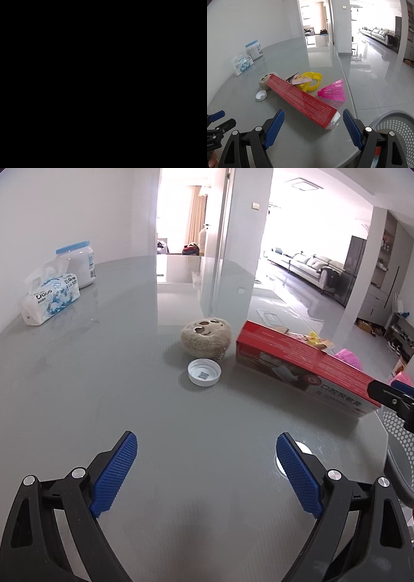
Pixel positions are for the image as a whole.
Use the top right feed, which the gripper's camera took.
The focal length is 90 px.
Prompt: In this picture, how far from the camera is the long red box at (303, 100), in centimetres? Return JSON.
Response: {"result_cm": 15.5}

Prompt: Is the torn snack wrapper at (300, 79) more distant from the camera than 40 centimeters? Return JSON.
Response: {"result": false}

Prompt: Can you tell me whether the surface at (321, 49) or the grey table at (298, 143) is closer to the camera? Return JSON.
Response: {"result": "grey table at (298, 143)"}

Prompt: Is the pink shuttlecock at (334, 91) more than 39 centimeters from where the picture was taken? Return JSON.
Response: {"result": false}

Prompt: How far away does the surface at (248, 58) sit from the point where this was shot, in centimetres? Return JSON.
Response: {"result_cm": 51.7}

